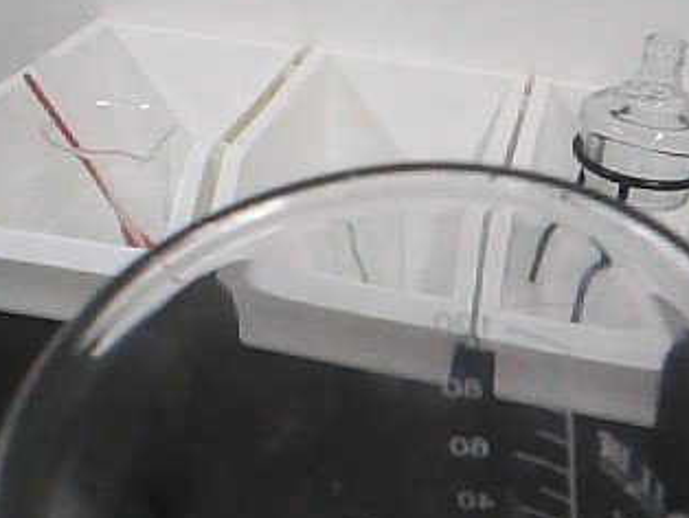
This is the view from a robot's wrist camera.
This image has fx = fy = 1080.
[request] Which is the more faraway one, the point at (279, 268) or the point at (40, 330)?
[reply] The point at (40, 330).
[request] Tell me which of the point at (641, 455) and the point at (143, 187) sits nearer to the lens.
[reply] The point at (641, 455).
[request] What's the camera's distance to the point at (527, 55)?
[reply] 29 inches.
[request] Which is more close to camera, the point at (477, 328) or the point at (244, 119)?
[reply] The point at (477, 328).
